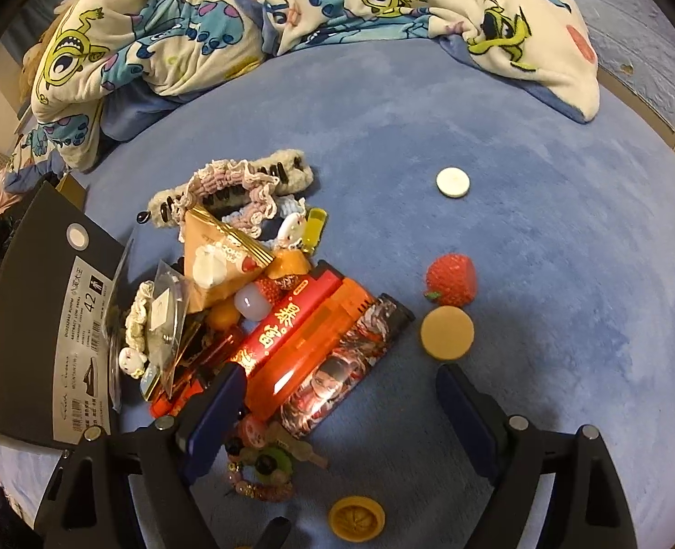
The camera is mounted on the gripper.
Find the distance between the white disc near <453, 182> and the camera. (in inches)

5.7

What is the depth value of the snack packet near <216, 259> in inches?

5.0

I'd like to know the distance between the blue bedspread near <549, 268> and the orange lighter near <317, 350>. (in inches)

4.9

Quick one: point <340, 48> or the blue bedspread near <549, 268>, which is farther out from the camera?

point <340, 48>

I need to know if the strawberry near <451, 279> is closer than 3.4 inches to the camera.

no

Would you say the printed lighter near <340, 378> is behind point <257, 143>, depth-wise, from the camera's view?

no

